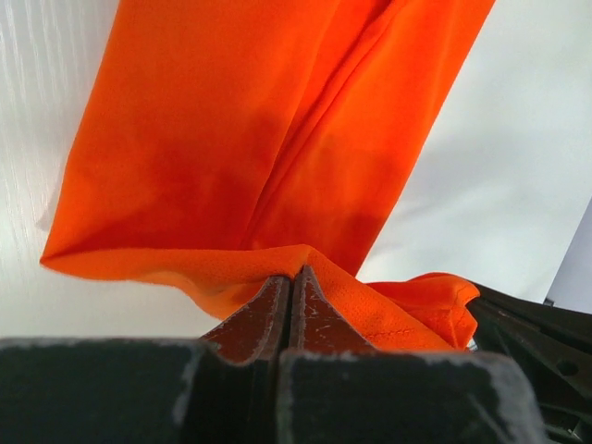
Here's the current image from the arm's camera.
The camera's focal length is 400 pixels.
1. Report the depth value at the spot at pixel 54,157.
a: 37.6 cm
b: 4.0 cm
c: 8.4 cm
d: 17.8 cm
d
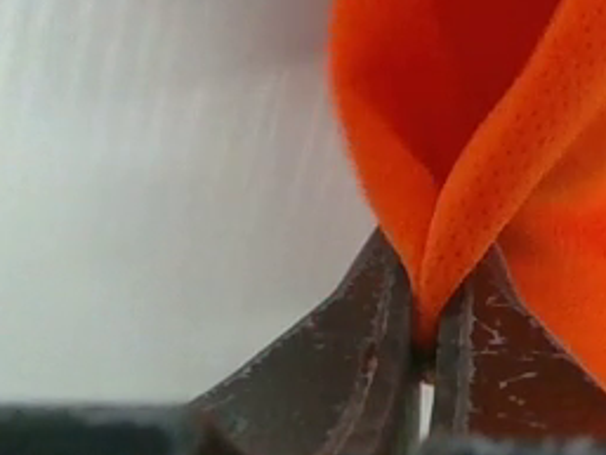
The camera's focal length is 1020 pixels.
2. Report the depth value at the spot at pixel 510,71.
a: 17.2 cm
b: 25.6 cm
a
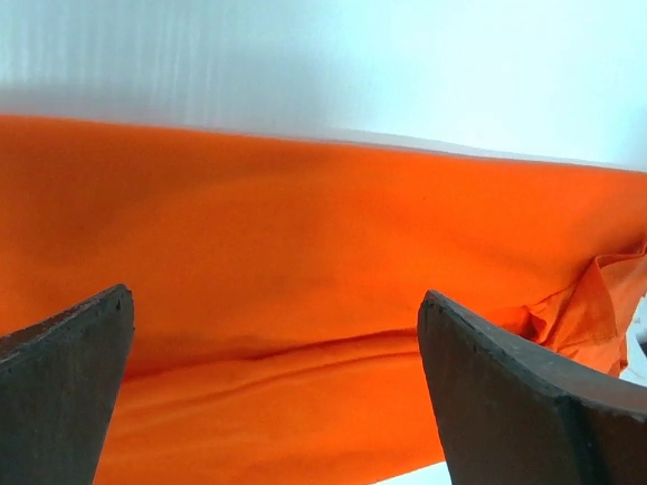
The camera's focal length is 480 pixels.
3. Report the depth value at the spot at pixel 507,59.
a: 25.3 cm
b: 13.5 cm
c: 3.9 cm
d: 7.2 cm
a
